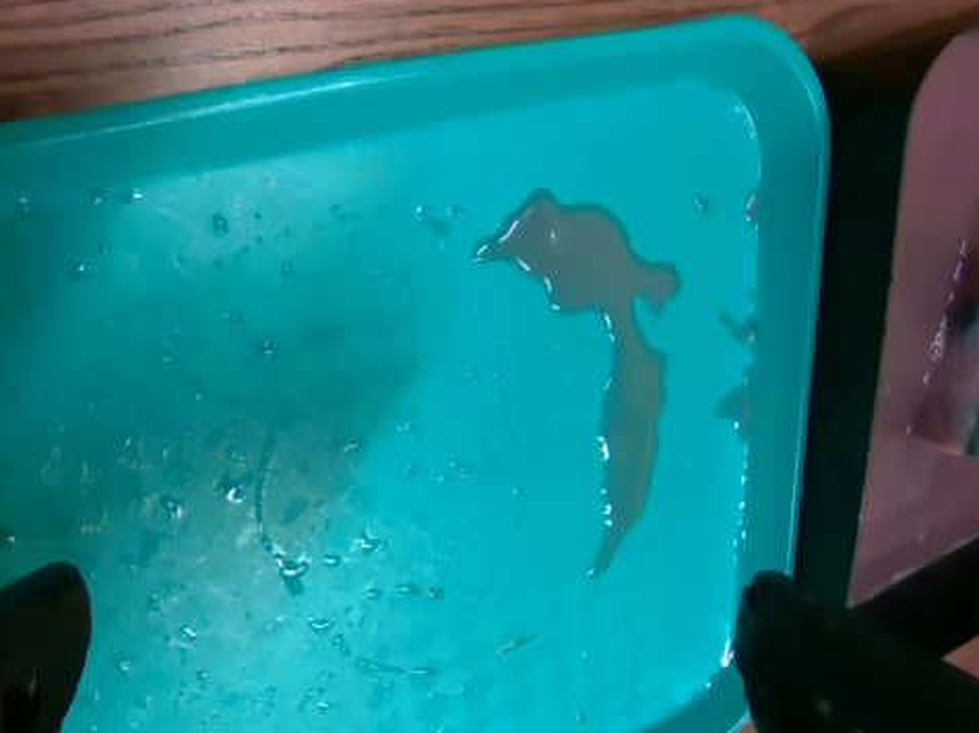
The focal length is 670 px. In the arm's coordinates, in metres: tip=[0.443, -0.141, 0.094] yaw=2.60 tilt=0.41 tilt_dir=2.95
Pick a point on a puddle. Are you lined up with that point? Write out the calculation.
Puddle: pixel (618, 383)
Going straight down, the gripper lands at: (272, 381)
Gap right in the image ≈ 0.117 m
Gap up in the image ≈ -0.016 m
Image right, in the arm's axes = (cos(yaw), sin(yaw)) = (cos(2.60), sin(2.60)) = (-0.857, 0.516)
Image up, in the arm's axes = (-sin(yaw), cos(yaw)) = (-0.516, -0.857)
Move = gap right × image right + gap up × image up = 0.117 × (-0.857, 0.516) + (-0.016) × (-0.516, -0.857) = (-0.092, 0.074) m
New position = tip + move = (0.443, -0.141) + (-0.092, 0.074) = (0.351, -0.067) m
Length of the move = √((-0.092)² + 0.074²) = 0.118 m
Lined up (within 0.02 m)? 0.118 ≥ 0.02, so no
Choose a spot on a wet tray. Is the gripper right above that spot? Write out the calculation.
Wet tray: pixel (164, 403)
Going straight down, the gripper lands at: (272, 381)
Gap right in the image ≈ -0.028 m
Gap up in the image ≈ -0.003 m
Image right, in the arm's axes = (cos(yaw), sin(yaw)) = (cos(2.60), sin(2.60)) = (-0.857, 0.516)
Image up, in the arm's axes = (-sin(yaw), cos(yaw)) = (-0.516, -0.857)
Move = gap right × image right + gap up × image up = -0.028 × (-0.857, 0.516) + (-0.003) × (-0.516, -0.857) = (0.026, -0.012) m
New position = tip + move = (0.443, -0.141) + (0.026, -0.012) = (0.469, -0.153) m
Length of the move = √(0.026² + (-0.012)²) = 0.029 m
Lined up (within 0.02 m)? 0.029 ≥ 0.02, so no
